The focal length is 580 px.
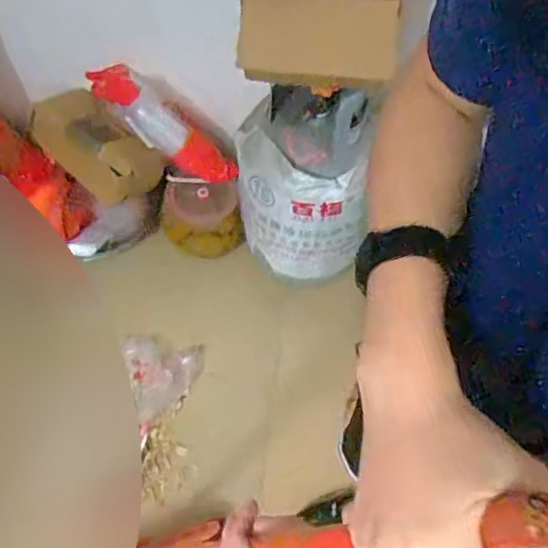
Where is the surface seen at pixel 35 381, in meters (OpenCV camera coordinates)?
(-0.561, 0.252, 1.390)

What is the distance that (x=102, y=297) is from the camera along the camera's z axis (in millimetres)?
1482

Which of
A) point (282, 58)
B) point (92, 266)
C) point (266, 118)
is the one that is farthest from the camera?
point (92, 266)

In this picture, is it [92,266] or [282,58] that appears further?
[92,266]

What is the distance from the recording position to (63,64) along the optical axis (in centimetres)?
130.2

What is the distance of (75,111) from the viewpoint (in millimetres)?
1357

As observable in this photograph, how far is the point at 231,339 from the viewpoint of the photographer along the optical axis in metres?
1.502

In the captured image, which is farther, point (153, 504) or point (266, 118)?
point (153, 504)

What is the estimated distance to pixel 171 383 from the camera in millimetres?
1418

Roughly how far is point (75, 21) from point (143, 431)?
2.966 feet

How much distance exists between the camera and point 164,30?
49.22 inches

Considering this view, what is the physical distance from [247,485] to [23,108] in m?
1.018

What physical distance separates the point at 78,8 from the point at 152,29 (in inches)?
6.13

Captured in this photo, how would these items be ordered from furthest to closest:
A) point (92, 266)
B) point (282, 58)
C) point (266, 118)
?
point (92, 266) → point (266, 118) → point (282, 58)

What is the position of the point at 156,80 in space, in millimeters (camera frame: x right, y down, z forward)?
(-272, -451, 1363)

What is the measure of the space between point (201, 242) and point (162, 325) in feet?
0.774

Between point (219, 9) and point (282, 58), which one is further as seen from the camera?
point (219, 9)

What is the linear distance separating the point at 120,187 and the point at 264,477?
0.795 metres

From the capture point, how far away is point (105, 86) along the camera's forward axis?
134.9 centimetres

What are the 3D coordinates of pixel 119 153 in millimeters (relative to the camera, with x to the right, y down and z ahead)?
(-369, -287, 1404)

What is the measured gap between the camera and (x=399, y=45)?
93.2 centimetres

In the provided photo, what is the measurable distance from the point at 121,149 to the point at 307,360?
0.698m

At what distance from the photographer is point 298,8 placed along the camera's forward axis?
88.3cm
